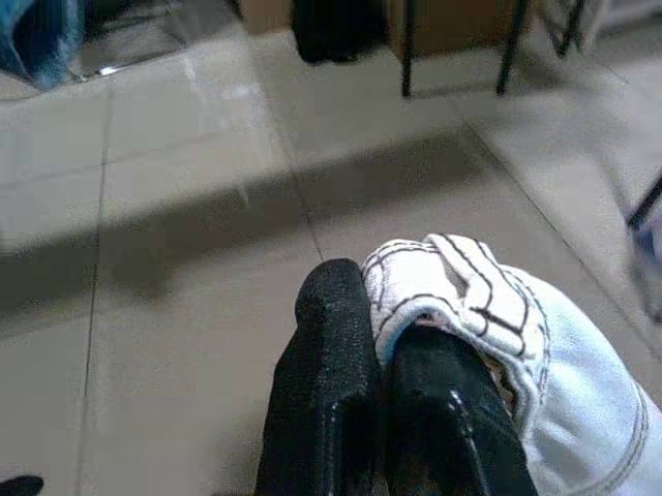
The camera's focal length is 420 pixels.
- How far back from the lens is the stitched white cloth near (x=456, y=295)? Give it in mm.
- approximately 71mm
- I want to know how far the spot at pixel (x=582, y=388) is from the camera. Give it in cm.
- approximately 9.9cm
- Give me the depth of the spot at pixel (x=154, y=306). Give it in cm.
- approximately 95.6cm
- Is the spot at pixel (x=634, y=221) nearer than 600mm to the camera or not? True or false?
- false
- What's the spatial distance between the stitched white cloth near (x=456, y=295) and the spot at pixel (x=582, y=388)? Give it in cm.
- approximately 5.4cm
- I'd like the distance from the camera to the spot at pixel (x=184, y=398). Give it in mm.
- approximately 839mm
